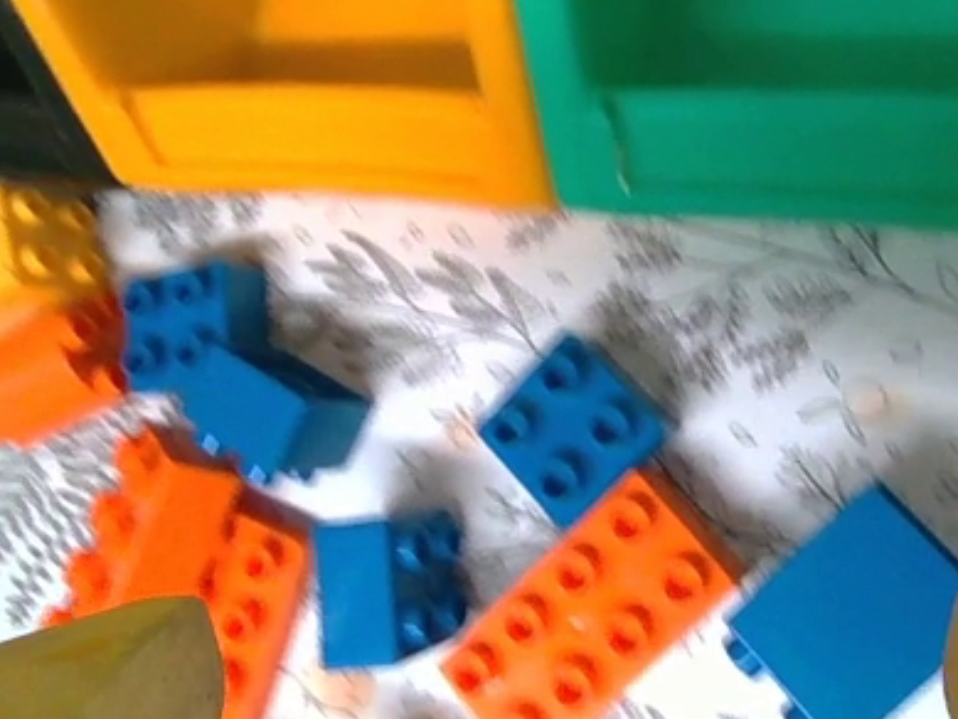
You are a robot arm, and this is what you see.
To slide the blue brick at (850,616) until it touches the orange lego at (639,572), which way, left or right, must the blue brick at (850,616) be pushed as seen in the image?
left
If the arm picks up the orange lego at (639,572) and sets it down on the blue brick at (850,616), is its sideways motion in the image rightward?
yes
